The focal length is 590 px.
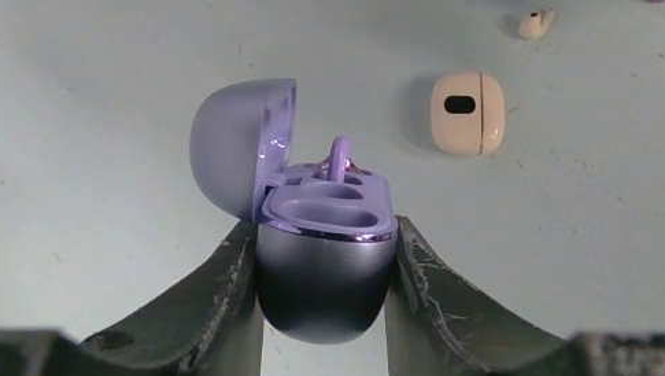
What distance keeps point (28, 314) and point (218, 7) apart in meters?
0.24

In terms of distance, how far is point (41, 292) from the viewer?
364 mm

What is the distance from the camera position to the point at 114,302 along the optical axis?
1.179 ft

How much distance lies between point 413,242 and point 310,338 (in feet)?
0.14

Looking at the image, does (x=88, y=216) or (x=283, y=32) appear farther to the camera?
(x=283, y=32)

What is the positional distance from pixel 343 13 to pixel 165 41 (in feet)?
0.42

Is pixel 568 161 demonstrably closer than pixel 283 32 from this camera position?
Yes

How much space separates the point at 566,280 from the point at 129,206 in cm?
27.1

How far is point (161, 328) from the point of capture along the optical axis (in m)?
0.08

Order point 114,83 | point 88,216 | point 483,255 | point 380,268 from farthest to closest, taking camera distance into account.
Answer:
point 114,83 → point 88,216 → point 483,255 → point 380,268

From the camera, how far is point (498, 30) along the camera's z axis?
398mm

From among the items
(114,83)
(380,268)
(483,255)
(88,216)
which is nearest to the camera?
(380,268)

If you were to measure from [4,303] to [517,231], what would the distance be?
31.4 cm

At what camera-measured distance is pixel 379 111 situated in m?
0.39

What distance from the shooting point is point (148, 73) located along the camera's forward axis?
15.98 inches

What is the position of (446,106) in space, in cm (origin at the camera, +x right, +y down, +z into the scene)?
(7.0, -5.0, 35.9)

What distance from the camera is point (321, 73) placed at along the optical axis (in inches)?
15.64

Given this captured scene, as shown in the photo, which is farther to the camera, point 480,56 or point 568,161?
point 480,56

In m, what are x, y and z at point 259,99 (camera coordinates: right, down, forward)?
(-0.016, -0.019, 0.128)

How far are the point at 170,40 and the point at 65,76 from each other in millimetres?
77

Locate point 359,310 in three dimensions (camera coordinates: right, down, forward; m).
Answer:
(0.004, 0.018, 0.088)

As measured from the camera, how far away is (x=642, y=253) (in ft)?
1.14

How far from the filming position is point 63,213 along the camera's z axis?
0.38 m
